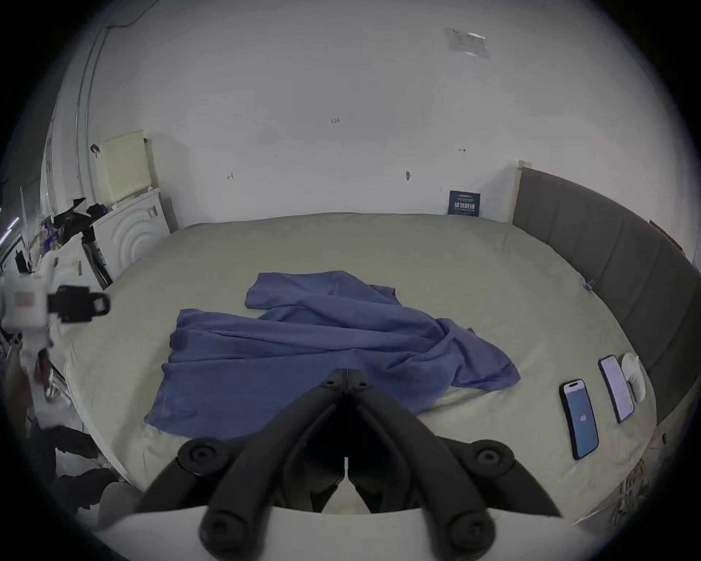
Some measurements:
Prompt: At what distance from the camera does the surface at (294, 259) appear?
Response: 60.4 centimetres

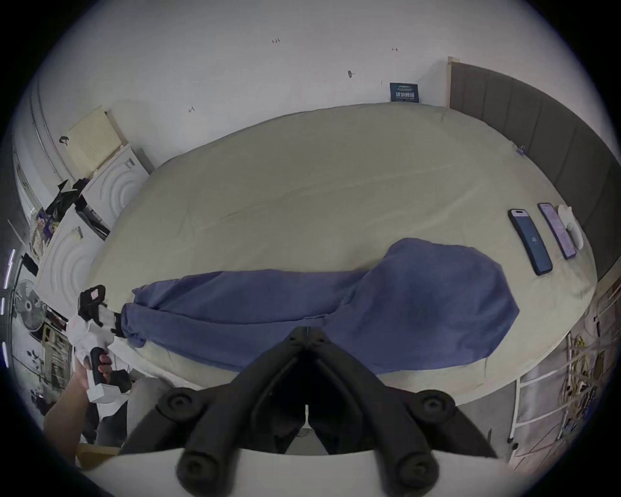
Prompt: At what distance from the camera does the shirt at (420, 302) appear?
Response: 15.5 centimetres

